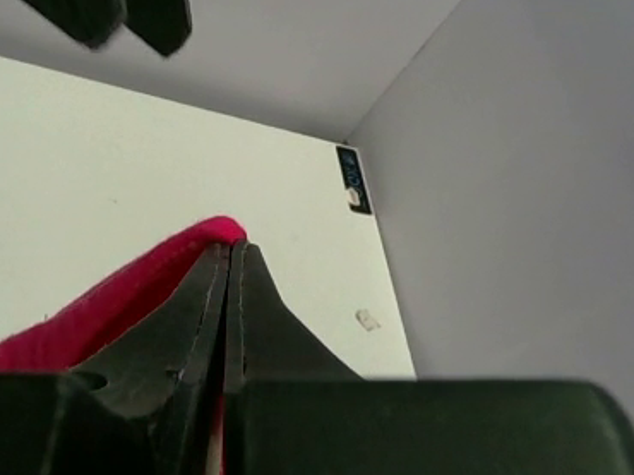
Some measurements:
How far is the surface at [425, 307] to the surface at [331, 206]?
a) 528 mm
b) 298 mm
c) 95 mm
d) 168 mm
Answer: d)
How far away does the surface at [24, 72] sit from the point where this was shot?
a) 298 mm
b) 458 mm
c) 705 mm
d) 1084 mm
Answer: c)
What is the distance between the camera and the surface at [331, 206]?
a) 576 mm
b) 391 mm
c) 849 mm
Answer: c)
Camera-to-surface at [425, 307] range?
a) 799 mm
b) 393 mm
c) 1626 mm
Answer: a)
Depth to the surface at [412, 408], please.
a) 34 mm
b) 18 mm
Answer: a)
If you measured from the camera, would the surface at [338, 148] or the surface at [607, 2] be closer?
a) the surface at [607, 2]
b) the surface at [338, 148]
Answer: a)
